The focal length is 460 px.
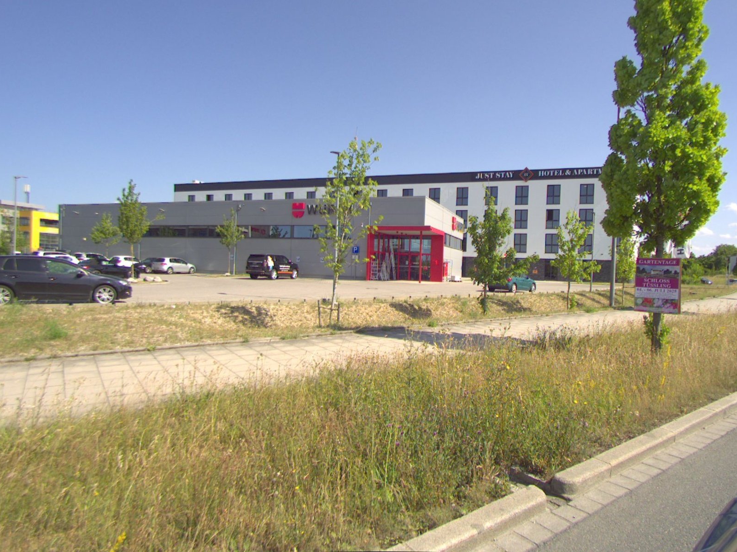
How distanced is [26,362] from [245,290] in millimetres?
17560

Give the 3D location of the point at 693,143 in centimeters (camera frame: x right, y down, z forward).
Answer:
(492, -192, 673)

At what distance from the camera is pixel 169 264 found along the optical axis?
40.9 meters

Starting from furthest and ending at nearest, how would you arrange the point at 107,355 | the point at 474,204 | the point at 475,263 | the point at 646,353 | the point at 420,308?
the point at 474,204
the point at 420,308
the point at 475,263
the point at 646,353
the point at 107,355

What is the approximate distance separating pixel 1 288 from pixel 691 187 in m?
16.7

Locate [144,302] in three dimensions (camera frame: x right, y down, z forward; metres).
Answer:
(-7.23, 0.82, 15.05)

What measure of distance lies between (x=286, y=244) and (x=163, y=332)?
32794 millimetres

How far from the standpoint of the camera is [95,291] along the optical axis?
581 inches

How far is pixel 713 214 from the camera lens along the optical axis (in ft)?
22.9

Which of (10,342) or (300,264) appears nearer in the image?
(10,342)

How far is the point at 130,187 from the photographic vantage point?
27660 mm

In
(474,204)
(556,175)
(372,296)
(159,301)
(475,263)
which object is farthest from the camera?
(474,204)

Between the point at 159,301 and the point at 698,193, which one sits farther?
the point at 159,301

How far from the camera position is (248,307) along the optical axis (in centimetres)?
1596

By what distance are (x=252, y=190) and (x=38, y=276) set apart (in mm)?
66436

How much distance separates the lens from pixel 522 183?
61368mm

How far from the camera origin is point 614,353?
7689mm

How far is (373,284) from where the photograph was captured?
31061 mm

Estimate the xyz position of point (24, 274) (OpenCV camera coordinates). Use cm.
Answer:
(-1004, -4, 1368)

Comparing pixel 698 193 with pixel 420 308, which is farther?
pixel 420 308

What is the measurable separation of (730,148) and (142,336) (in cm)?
991

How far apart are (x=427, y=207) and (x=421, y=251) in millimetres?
3513

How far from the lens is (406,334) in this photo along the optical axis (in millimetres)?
8925
